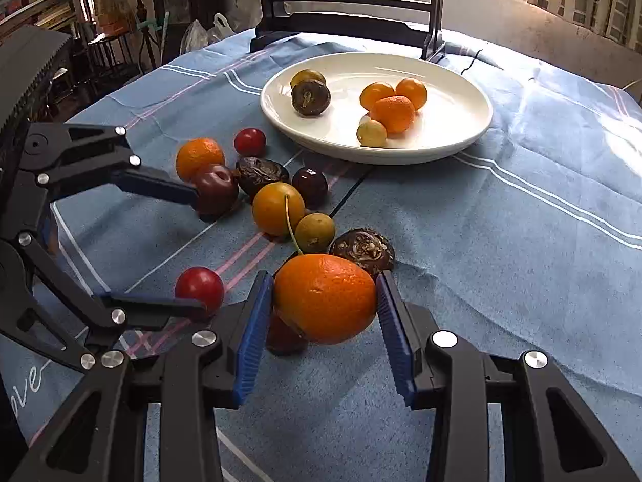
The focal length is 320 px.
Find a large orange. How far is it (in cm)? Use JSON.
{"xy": [324, 295], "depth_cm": 10.9}
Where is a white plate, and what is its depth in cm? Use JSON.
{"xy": [455, 115], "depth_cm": 32.9}
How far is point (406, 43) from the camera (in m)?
0.48
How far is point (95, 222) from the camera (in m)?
0.23
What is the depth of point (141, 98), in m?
0.44
